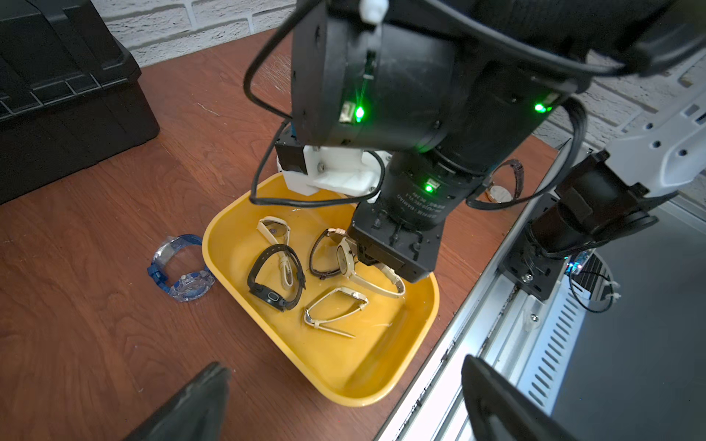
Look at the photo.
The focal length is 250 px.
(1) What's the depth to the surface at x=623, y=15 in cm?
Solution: 8 centimeters
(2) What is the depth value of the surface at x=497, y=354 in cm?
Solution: 30 centimeters
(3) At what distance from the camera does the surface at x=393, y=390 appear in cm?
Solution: 27 centimeters
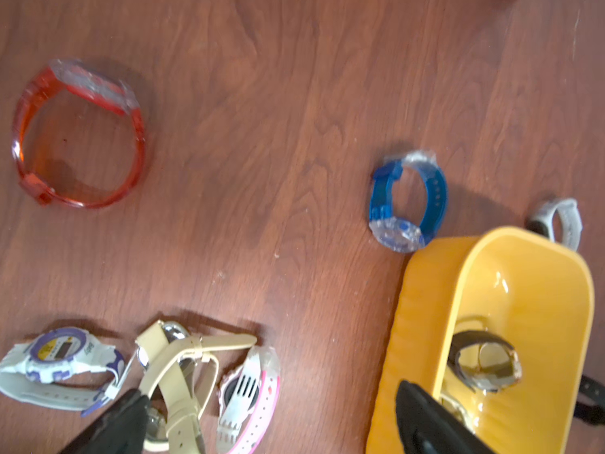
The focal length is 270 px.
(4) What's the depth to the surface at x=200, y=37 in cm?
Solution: 19 centimeters
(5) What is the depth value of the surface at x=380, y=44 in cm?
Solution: 24 centimeters
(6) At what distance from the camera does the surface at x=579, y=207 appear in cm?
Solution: 36 centimeters
